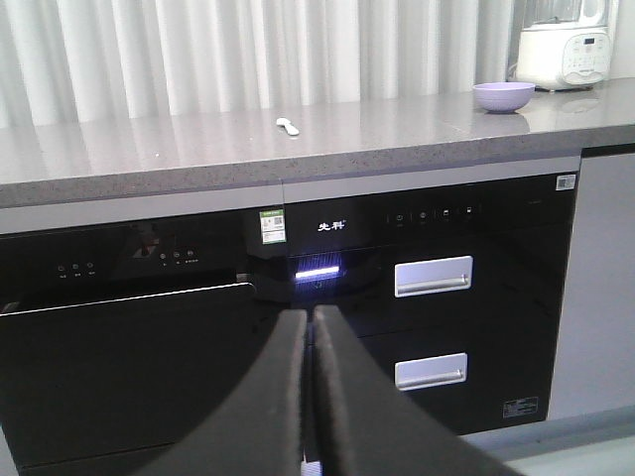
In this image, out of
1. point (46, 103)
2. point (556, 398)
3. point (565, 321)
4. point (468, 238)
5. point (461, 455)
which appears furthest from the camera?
point (46, 103)

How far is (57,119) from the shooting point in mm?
1418

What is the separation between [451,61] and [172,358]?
1.18m

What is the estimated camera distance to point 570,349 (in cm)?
113.7

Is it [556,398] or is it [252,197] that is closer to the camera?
[252,197]

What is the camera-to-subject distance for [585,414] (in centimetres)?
122.4

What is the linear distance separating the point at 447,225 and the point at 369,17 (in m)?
0.76

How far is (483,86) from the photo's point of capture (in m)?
1.18

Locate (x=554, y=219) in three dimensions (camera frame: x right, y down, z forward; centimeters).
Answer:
(50.6, 0.5, 101.0)

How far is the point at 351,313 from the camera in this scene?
1.01 metres

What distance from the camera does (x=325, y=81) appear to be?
149.8 centimetres

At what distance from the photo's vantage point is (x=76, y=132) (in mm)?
1251

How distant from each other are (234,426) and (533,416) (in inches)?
52.55

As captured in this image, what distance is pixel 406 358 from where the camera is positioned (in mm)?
1077

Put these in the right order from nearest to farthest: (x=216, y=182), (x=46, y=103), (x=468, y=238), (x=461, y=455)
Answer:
(x=461, y=455) < (x=216, y=182) < (x=468, y=238) < (x=46, y=103)

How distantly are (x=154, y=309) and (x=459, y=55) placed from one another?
1.17 metres

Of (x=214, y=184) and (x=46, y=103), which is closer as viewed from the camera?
(x=214, y=184)

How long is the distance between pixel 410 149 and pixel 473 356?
51.8 cm

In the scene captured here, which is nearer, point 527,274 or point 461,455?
point 461,455

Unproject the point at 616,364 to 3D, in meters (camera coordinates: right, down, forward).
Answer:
(0.738, 0.350, 1.177)

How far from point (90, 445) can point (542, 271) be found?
1.00 meters

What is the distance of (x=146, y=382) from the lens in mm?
985

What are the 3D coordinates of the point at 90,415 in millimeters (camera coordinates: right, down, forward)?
(-427, 394, 989)
